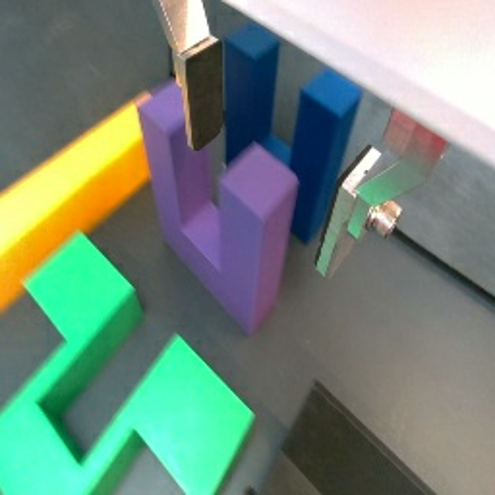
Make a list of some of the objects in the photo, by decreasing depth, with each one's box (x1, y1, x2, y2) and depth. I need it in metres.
1. yellow block: [0, 102, 149, 313], 0.236 m
2. blue U-shaped block: [224, 25, 362, 242], 0.190 m
3. purple U-shaped block: [139, 83, 298, 333], 0.176 m
4. green block: [0, 234, 253, 495], 0.168 m

